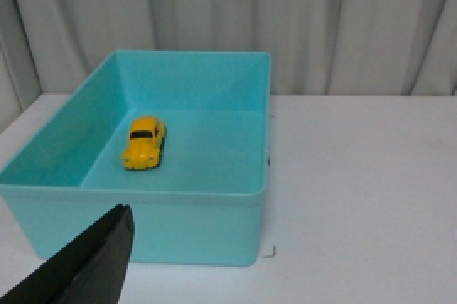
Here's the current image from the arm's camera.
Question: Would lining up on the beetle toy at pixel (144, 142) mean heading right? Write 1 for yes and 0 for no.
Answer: 0

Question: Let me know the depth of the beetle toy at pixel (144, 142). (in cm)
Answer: approximately 52.2 cm

